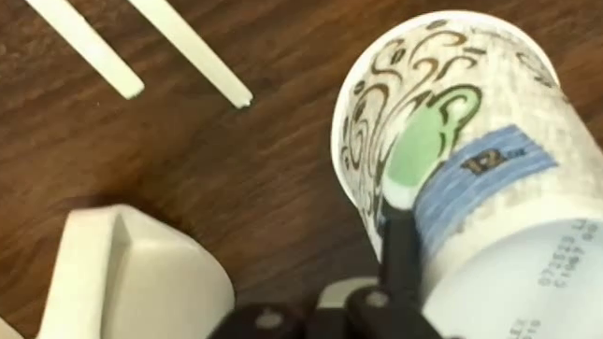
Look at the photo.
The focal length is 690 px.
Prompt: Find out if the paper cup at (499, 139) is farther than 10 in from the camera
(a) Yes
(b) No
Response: b

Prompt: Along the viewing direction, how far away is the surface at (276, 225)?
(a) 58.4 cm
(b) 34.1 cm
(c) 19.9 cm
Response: b

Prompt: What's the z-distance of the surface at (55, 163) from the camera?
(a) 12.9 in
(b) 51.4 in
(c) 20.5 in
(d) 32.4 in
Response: a

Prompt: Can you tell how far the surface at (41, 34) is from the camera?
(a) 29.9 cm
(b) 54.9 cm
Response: a

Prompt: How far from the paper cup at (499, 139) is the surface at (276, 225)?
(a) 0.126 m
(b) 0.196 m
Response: b

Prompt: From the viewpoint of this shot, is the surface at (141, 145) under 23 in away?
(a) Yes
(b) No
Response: a

